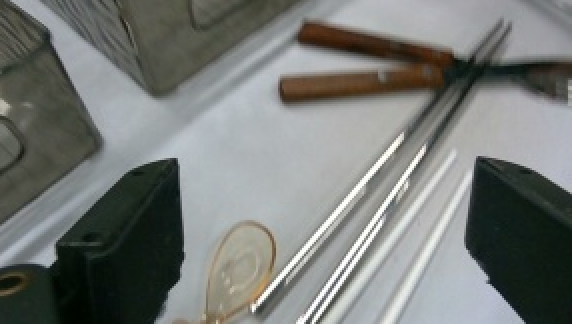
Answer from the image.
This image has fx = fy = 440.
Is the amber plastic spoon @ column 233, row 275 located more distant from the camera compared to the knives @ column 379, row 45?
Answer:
No
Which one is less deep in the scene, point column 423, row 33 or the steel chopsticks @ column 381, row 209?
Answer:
The steel chopsticks @ column 381, row 209
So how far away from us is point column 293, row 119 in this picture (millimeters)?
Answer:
253 mm
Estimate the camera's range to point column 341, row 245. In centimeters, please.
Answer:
21.1 cm
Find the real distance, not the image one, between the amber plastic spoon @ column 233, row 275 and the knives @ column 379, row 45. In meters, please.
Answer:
0.166 m
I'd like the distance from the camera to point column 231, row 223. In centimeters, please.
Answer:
21.7 cm
